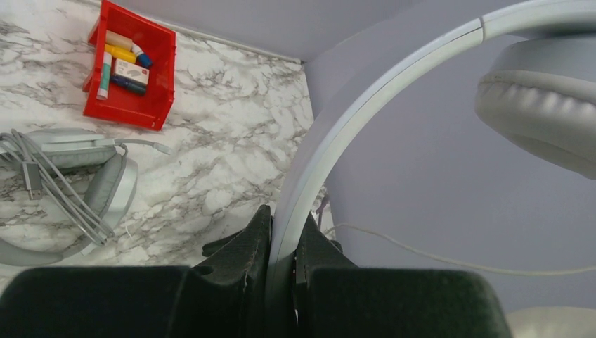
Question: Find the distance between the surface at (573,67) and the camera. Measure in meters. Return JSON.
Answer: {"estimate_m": 0.092}

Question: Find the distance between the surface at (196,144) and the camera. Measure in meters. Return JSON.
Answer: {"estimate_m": 0.639}

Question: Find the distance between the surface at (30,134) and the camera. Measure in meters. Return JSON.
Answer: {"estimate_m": 0.387}

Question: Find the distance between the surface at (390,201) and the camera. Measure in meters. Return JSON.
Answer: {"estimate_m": 0.846}

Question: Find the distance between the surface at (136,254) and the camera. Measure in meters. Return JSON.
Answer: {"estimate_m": 0.518}

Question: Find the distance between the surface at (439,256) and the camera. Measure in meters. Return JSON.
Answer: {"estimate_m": 0.771}

